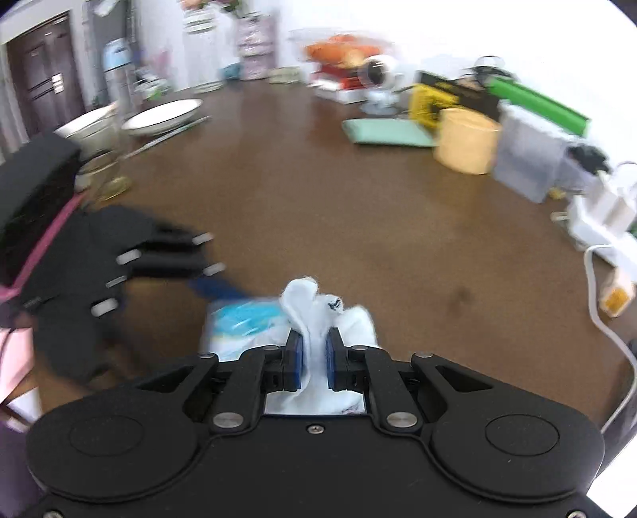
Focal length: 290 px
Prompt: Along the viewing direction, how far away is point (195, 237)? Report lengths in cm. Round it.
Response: 20cm

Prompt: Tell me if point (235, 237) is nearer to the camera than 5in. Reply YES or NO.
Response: NO

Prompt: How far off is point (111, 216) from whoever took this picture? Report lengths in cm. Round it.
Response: 16cm

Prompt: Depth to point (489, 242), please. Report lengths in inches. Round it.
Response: 10in

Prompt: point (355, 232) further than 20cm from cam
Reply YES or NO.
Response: YES

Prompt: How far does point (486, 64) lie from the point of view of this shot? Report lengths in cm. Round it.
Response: 39cm

